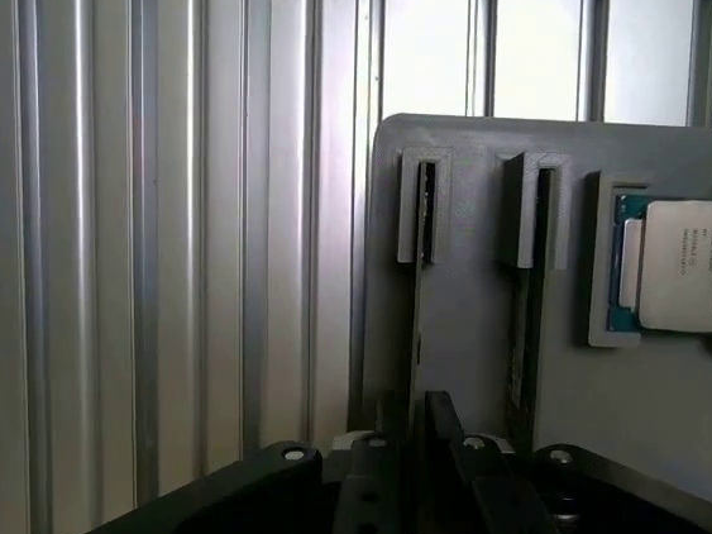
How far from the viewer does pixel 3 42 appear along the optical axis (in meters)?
0.185

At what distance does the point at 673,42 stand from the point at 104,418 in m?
0.252

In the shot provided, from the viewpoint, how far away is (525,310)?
166mm

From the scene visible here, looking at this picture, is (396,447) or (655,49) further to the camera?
(655,49)

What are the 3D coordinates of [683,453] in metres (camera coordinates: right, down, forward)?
(0.118, 0.067, 0.173)

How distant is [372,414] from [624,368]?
0.091 meters

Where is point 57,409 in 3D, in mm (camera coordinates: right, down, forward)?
(-113, 54, 191)

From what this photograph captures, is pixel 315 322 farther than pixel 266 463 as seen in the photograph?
Yes

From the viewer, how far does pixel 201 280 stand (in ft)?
0.618

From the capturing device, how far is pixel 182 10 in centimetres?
18.1

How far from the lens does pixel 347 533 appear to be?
0.246 feet

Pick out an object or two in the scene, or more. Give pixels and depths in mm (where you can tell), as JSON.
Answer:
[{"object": "processor chip", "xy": [701, 263], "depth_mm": 155}, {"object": "ram", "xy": [419, 298]}, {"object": "grey holder", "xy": [678, 410], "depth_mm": 172}]

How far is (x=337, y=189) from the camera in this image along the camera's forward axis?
0.598ft

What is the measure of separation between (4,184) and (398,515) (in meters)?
0.189

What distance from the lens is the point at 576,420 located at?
0.174m

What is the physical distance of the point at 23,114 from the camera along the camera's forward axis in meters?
0.186
